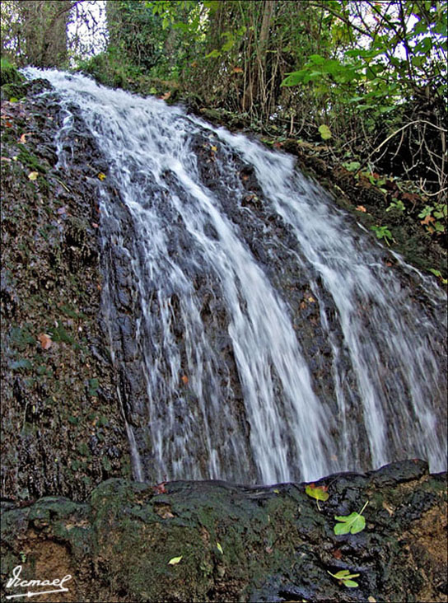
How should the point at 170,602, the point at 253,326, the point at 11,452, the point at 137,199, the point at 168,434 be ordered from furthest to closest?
the point at 137,199 > the point at 253,326 > the point at 168,434 > the point at 11,452 > the point at 170,602

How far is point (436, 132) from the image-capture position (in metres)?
6.24

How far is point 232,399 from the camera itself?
2.98 meters

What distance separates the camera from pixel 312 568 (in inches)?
74.2

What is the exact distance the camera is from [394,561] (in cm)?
194

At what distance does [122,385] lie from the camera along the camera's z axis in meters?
2.72

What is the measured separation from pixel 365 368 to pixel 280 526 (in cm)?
191

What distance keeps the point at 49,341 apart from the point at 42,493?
0.82 meters

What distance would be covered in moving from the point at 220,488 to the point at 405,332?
8.47 feet

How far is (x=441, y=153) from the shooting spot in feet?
21.2

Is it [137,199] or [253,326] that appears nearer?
[253,326]

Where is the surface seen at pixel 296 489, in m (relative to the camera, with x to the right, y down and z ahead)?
(0.37, 0.96, 2.31)

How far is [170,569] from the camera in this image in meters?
1.73

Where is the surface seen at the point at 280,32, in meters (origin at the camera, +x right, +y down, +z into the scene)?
(0.89, -4.26, 7.19)

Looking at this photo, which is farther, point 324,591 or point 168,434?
point 168,434

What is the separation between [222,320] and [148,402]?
2.70 ft

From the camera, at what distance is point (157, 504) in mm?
1995

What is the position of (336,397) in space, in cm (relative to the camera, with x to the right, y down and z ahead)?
(84, 72, 339)

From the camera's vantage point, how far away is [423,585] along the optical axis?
186 centimetres

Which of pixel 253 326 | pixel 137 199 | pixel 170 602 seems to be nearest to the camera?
pixel 170 602

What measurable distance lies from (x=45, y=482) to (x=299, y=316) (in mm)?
2229

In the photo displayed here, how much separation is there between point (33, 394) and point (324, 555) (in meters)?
1.62

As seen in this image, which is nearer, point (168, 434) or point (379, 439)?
point (168, 434)
